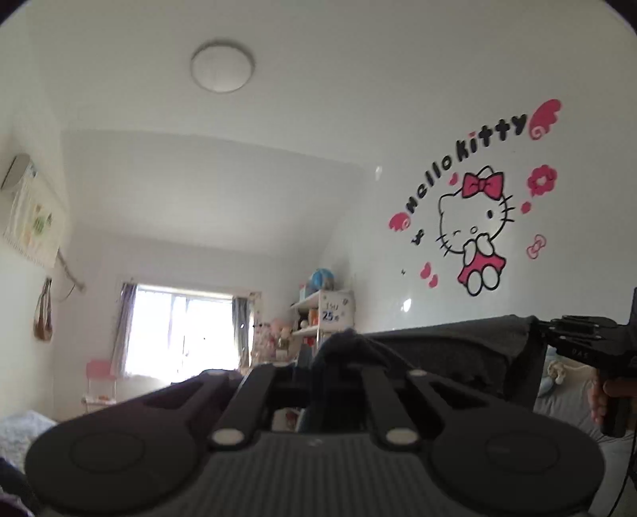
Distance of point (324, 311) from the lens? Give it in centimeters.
Point (324, 311) sits 234.7 centimeters from the camera.

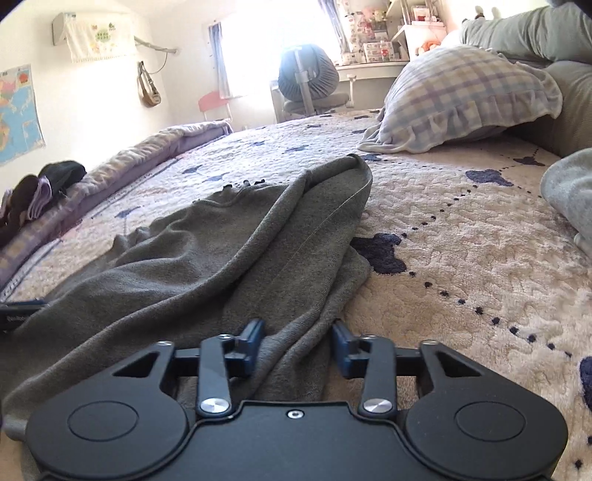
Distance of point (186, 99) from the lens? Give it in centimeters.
Point (186, 99) sits 250.5 centimeters from the camera.

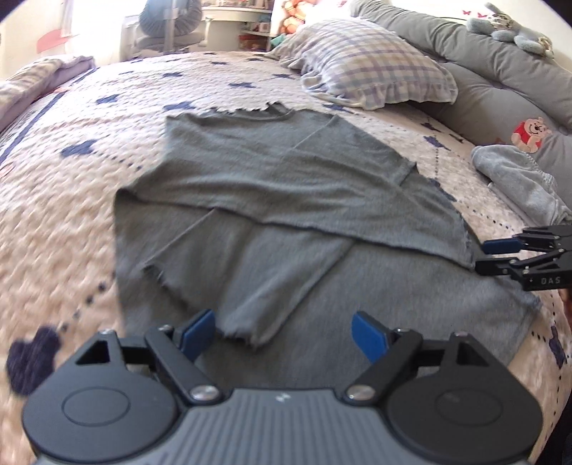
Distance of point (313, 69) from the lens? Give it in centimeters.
Point (313, 69) sits 64.8 centimeters from the camera.

